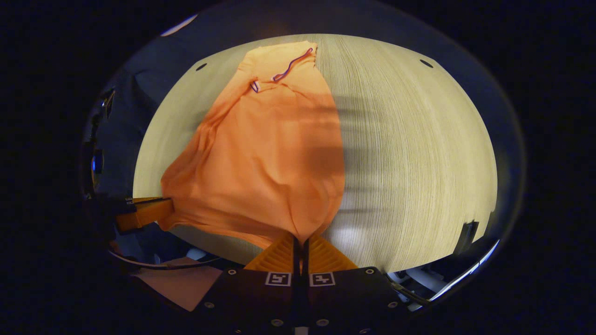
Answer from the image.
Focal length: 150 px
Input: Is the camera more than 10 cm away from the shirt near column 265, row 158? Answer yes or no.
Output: Yes
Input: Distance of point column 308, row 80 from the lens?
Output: 22.2 cm.
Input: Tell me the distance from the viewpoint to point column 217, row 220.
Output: It's about 17.7 cm away.
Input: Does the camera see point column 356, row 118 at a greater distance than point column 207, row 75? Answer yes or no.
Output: No
